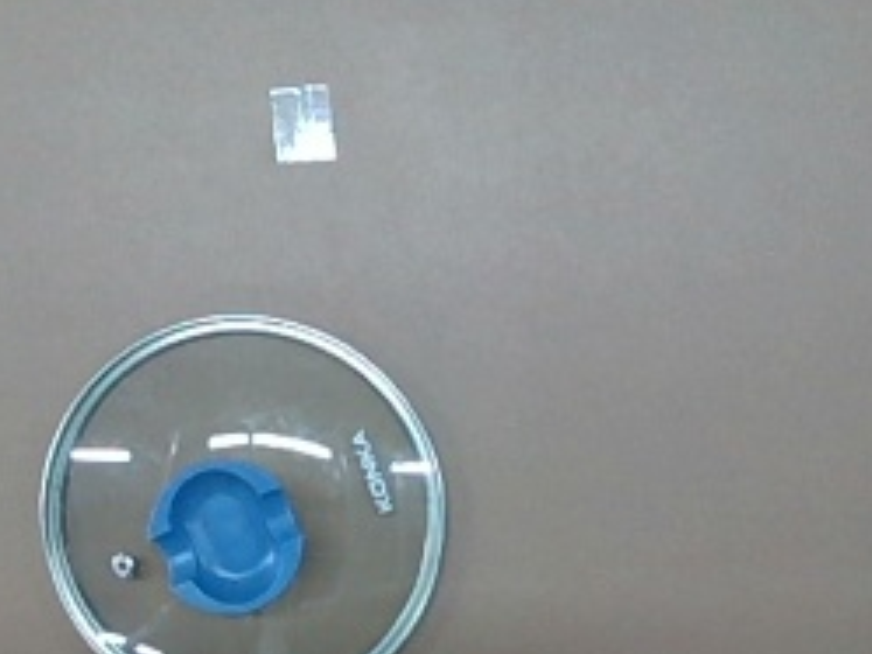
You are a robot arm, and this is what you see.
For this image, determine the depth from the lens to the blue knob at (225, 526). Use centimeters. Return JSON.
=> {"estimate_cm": 53.1}
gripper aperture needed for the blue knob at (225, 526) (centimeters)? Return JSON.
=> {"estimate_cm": 5.2}
